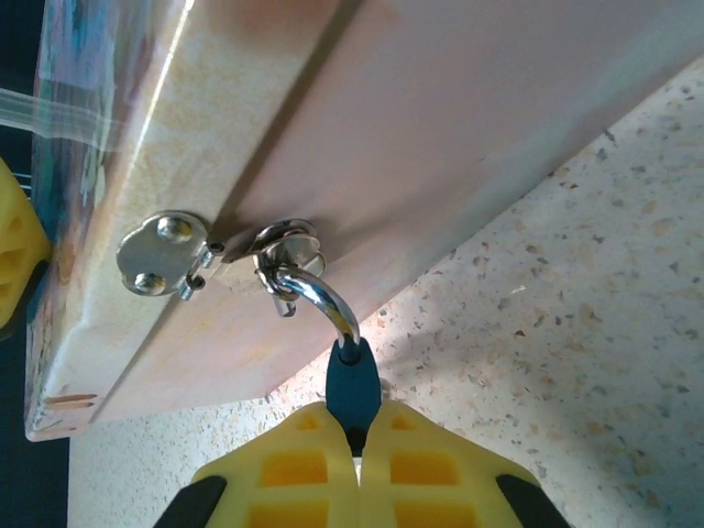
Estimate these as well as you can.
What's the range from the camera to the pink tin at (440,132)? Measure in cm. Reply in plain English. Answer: The pink tin at (440,132) sits 7.0 centimeters from the camera.
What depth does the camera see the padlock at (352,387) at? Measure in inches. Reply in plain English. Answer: Looking through the camera, the padlock at (352,387) is about 3.5 inches away.
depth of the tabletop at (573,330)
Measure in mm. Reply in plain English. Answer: The depth of the tabletop at (573,330) is 94 millimeters.
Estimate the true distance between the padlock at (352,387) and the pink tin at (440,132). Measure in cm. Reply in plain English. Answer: The real-world distance between the padlock at (352,387) and the pink tin at (440,132) is approximately 5.3 centimeters.
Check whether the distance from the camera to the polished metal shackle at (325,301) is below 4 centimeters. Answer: No
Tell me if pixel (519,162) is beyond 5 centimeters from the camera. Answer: Yes
